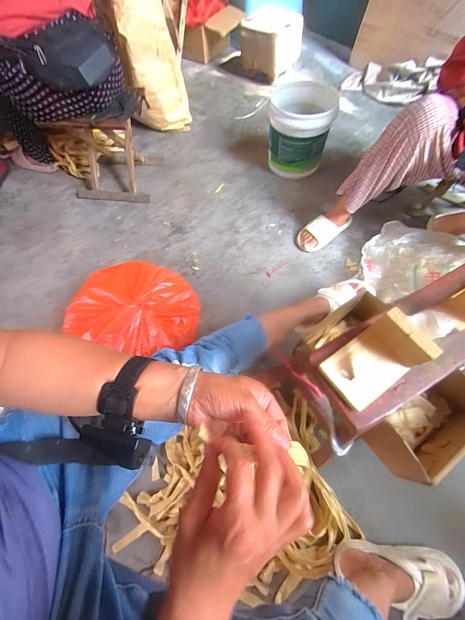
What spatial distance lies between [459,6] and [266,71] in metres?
1.011

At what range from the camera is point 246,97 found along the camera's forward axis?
164.9cm

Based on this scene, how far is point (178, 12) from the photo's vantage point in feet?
4.814

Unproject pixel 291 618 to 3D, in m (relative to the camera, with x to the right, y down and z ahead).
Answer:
(0.066, 0.343, 0.301)

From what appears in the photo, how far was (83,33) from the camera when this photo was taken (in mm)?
809

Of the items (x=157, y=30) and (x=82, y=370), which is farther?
(x=157, y=30)

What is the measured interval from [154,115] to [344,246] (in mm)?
1126

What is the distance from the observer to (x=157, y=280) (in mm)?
837

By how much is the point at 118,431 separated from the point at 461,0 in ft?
7.929

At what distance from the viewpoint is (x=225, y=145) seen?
1.410 metres

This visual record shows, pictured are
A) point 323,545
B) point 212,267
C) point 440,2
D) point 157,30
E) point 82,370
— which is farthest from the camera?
point 440,2

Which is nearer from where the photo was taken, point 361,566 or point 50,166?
point 361,566

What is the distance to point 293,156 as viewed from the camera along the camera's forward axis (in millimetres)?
1152

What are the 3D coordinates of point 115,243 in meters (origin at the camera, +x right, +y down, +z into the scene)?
(-0.472, -0.269, 1.097)

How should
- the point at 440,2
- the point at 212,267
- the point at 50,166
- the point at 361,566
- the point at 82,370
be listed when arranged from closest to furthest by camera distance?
the point at 82,370 → the point at 361,566 → the point at 212,267 → the point at 50,166 → the point at 440,2

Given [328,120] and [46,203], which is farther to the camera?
[46,203]

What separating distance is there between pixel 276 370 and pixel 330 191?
881mm

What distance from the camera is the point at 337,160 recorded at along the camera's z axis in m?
1.292

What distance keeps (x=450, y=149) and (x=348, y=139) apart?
2.435ft

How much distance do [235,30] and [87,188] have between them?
156.4 centimetres

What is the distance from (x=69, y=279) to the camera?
101.5 cm

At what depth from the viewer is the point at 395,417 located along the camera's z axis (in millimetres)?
588

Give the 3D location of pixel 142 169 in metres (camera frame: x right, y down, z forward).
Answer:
(-0.432, -0.675, 1.300)
